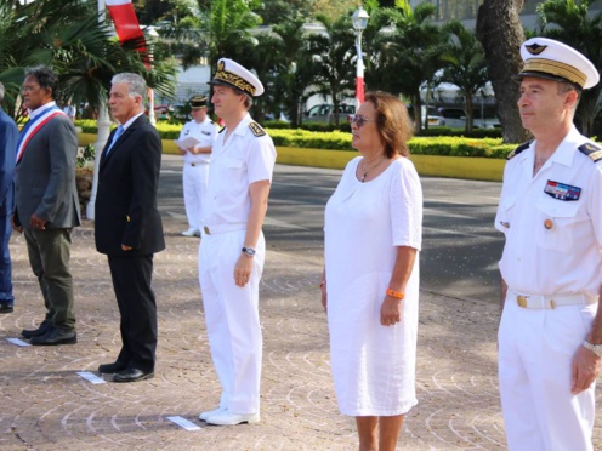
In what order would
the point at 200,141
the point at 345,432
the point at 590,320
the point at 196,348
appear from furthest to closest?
the point at 200,141 > the point at 196,348 > the point at 345,432 > the point at 590,320

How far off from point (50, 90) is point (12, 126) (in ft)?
4.14

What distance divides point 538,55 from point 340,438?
2598 millimetres

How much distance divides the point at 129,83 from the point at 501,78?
67.0ft

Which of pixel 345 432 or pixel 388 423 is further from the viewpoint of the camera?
pixel 345 432

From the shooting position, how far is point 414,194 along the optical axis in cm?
479

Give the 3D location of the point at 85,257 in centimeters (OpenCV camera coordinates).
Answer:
(-233, 35, 1237)

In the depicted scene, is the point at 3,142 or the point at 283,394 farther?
the point at 3,142

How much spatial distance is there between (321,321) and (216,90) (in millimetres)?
3317

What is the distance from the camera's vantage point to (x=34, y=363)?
749cm

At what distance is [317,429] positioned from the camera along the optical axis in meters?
6.01

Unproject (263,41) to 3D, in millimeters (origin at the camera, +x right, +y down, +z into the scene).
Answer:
(-1403, -6967, 43449)

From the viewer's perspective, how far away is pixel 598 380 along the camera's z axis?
23.7 ft

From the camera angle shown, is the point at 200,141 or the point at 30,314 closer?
the point at 30,314

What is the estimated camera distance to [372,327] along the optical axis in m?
4.78

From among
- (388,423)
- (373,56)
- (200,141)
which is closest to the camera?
(388,423)

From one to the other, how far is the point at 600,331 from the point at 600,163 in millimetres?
544

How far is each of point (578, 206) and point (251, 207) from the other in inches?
98.0

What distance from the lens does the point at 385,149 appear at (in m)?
4.85

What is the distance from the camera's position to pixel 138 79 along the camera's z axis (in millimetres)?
6985

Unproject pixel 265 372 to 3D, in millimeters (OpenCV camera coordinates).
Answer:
(-227, 935, 7274)

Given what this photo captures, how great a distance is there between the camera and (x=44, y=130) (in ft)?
25.9

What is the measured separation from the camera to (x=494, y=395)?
675 centimetres
